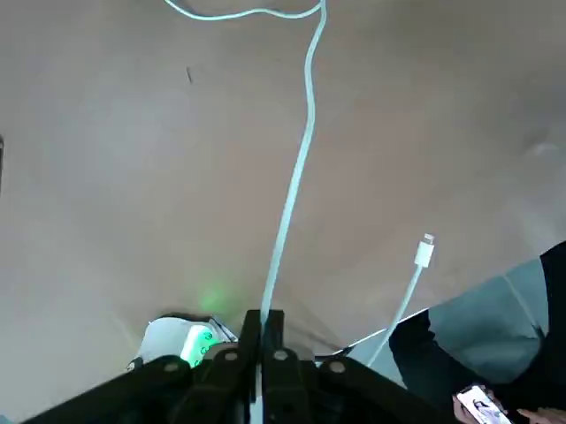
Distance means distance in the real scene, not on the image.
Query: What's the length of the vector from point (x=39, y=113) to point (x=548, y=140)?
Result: Roughly 71.0 cm.
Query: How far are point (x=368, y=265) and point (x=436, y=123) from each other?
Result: Roughly 23.6 cm.
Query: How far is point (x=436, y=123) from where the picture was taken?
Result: Roughly 43.9 cm.
